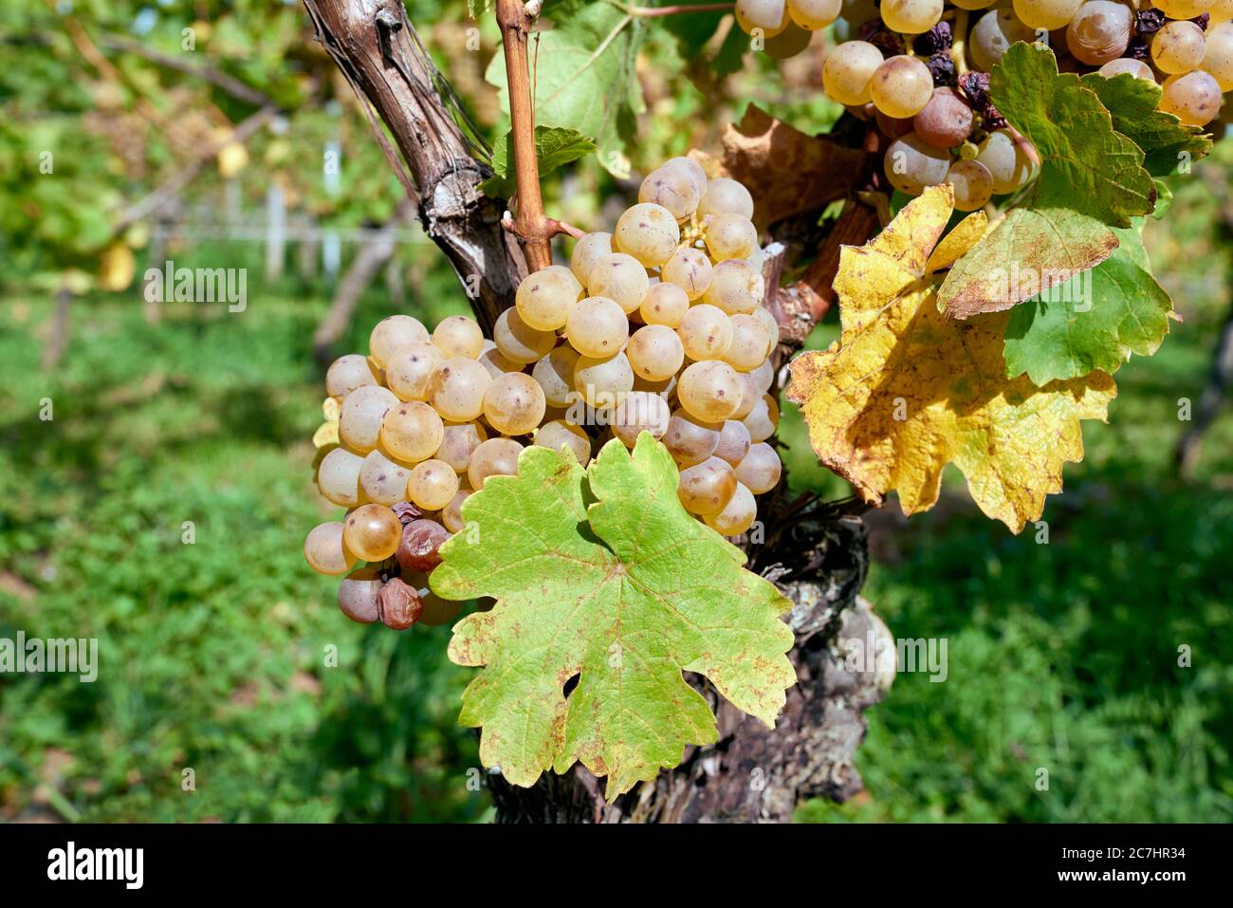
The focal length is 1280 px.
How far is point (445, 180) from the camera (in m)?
0.317
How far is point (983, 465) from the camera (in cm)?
31.4
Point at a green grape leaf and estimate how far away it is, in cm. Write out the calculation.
Position in the image: (605, 617)
Opposite edges: (475, 493), (716, 731)
Apparent span = sqrt((716 - 475)**2 + (731 - 493)**2) = 339 px
Real span ~ 7.7 cm
Distance from the camera = focal length * real span / apparent span = 1280 * 7.7 / 339 = 29.1 cm
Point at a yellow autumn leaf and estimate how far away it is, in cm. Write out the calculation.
Position in the image: (933, 382)
Opposite edges: (839, 254), (1035, 518)
Apparent span = sqrt((1035 - 839)**2 + (518 - 254)**2) = 329 px
Real span ~ 8.0 cm
Distance from the camera = focal length * real span / apparent span = 1280 * 8.0 / 329 = 31.1 cm
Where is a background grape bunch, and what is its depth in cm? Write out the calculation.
Position in the image: (560, 391)
Opposite edges: (304, 543), (760, 276)
Apparent span = sqrt((760 - 304)**2 + (543 - 276)**2) = 528 px
Real span ~ 12.5 cm
Distance from the camera = focal length * real span / apparent span = 1280 * 12.5 / 528 = 30.3 cm
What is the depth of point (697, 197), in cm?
31.2
